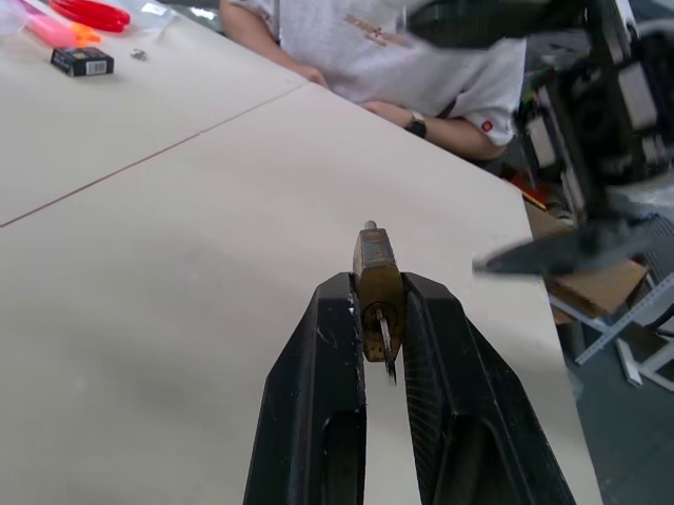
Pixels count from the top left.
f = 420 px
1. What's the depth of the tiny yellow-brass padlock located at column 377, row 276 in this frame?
3.6 inches
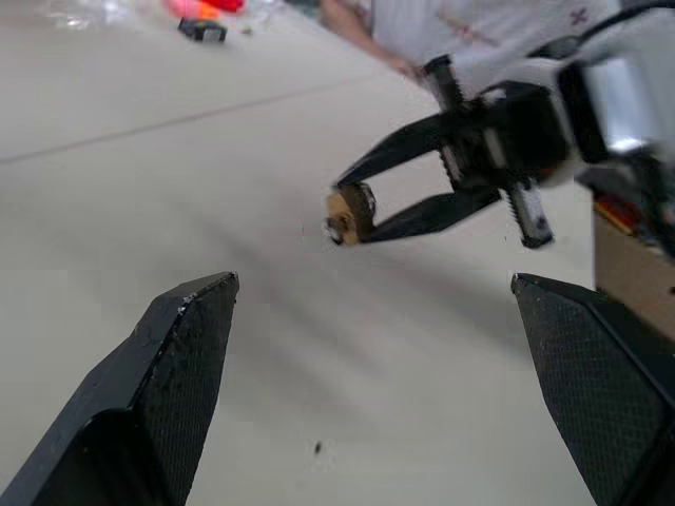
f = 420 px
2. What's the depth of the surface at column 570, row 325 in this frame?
3.0 inches
